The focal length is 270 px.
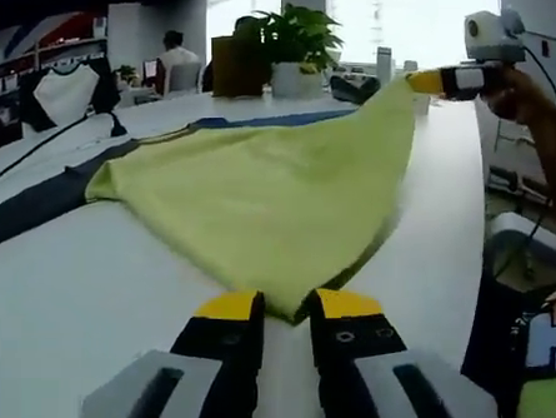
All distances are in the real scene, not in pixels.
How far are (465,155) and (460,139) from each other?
0.388 ft

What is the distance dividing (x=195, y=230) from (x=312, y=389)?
0.423 feet

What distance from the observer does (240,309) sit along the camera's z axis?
9.5 cm

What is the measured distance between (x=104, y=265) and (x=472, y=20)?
43.6cm

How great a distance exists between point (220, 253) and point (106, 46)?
5289 mm

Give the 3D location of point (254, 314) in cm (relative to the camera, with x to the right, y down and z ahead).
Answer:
(-0.9, 4.0, 9.3)

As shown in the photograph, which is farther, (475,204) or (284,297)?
(475,204)

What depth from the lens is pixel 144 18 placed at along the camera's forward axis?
364.5 cm

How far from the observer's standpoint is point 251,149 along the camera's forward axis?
0.316 m

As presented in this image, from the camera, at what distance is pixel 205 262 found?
0.152 m

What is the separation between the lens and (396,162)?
0.742 feet

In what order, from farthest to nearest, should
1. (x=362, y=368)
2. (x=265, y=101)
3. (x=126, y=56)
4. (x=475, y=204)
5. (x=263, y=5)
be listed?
(x=126, y=56) → (x=263, y=5) → (x=265, y=101) → (x=475, y=204) → (x=362, y=368)

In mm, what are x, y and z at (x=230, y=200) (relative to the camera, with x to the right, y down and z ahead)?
(-39, -6, 215)

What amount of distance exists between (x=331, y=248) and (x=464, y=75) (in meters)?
0.231

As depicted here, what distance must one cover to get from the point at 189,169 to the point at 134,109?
0.784 meters

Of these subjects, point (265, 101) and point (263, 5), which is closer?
point (265, 101)

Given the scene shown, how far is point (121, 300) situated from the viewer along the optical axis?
0.122 meters

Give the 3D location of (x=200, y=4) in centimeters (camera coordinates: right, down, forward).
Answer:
(-140.1, -342.6, 335.3)

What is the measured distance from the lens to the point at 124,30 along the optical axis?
346.6 centimetres

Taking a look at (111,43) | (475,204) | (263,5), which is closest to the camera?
(475,204)

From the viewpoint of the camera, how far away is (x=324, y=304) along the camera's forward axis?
0.318ft

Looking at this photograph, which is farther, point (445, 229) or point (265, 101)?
point (265, 101)

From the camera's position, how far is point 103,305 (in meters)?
0.116
